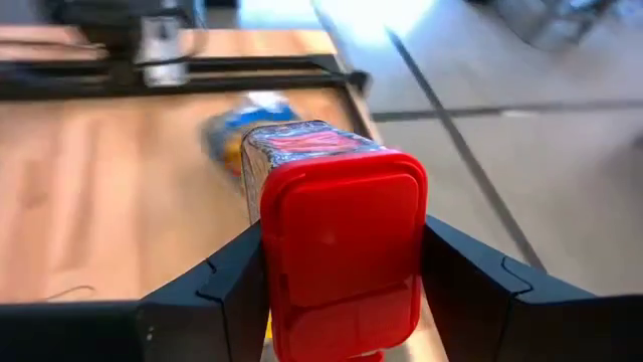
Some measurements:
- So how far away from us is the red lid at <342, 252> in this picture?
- 9 centimetres
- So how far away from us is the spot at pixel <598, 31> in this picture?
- 314 centimetres
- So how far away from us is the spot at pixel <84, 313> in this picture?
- 3 centimetres
